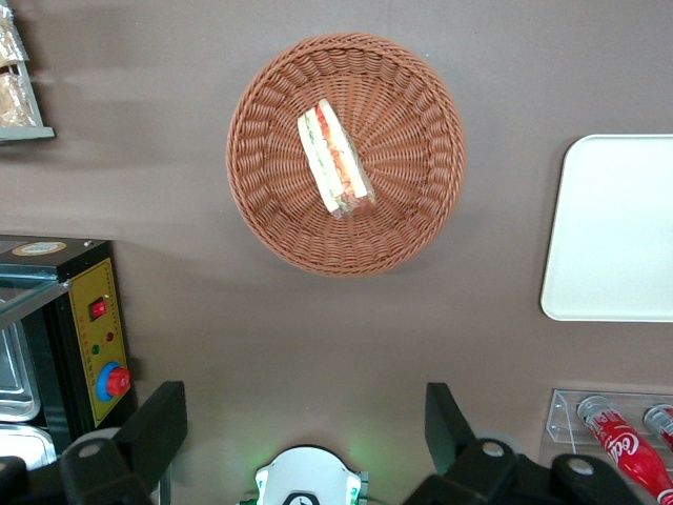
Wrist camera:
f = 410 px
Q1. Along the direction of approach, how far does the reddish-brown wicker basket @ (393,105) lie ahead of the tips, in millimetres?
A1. 385

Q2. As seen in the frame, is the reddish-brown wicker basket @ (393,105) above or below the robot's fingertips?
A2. Above.

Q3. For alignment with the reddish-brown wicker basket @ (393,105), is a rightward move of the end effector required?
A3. Yes.

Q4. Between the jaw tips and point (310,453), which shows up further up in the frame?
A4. The jaw tips.

